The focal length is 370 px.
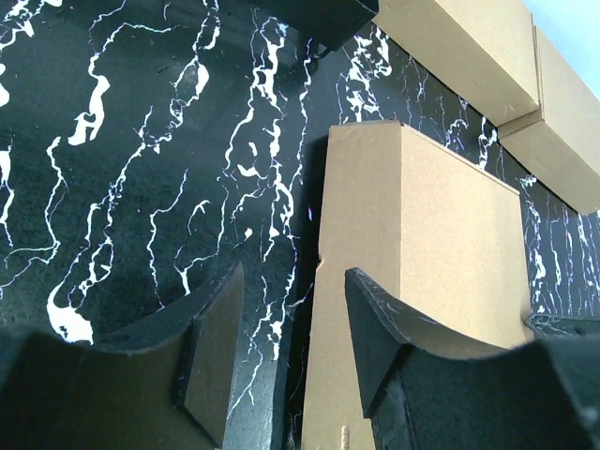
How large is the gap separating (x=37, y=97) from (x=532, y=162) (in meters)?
0.594

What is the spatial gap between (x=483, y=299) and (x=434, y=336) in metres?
0.255

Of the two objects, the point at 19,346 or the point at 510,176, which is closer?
the point at 19,346

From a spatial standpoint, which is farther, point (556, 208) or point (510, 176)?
point (556, 208)

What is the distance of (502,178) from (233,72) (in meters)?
0.396

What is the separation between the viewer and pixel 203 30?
0.285 metres

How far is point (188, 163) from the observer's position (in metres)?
0.253

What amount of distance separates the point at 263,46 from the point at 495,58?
29.2 cm

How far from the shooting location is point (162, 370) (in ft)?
0.221

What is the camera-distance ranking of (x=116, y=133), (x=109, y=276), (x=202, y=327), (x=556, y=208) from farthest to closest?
(x=556, y=208) > (x=116, y=133) > (x=109, y=276) > (x=202, y=327)

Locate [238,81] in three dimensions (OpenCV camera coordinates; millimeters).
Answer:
(-50, -118, 293)

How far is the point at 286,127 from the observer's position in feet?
1.013

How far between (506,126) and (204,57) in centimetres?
43.2

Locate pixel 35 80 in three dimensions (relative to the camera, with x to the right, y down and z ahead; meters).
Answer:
(-0.156, -0.087, 0.212)

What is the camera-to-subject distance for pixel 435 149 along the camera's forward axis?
0.303 meters

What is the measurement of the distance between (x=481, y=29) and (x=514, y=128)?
0.147 m

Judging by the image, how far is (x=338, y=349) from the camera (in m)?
0.241

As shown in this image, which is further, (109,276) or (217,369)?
(109,276)

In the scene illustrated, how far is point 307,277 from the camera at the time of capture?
28.6cm

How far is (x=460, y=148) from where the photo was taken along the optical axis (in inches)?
18.04

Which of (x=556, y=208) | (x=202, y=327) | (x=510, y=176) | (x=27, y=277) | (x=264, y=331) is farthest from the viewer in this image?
(x=556, y=208)

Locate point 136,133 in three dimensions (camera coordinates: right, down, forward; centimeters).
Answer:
(-10.8, -6.2, 23.7)

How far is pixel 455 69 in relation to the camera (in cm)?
44.9
